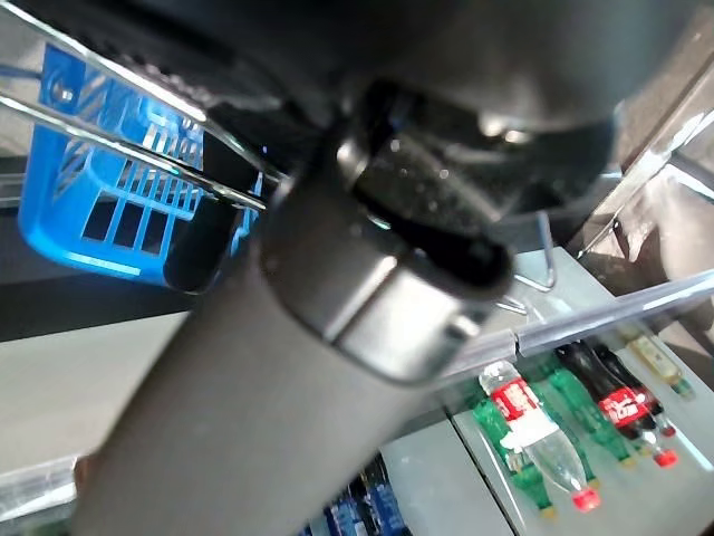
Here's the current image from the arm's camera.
Prompt: What depth would a depth sensor at the camera report for the spot at (693,168)?
Response: Maybe 1036 mm.

Prompt: depth check: the spot at (587,402) vs the spot at (573,477), which is farther
Response: The spot at (587,402), by depth.

Prompt: Is the spot at (600,258) or is the spot at (526,414) the farther one from the camera?
Response: the spot at (600,258)

Prompt: How far from the camera would you say the spot at (658,449) is?
Response: Around 517 mm.

Prompt: What's the distance from my viewpoint to the spot at (646,328)?
Response: Roughly 831 mm.

Prompt: Next, the distance between the spot at (600,258) and the spot at (573,477).
Response: About 1159 mm.

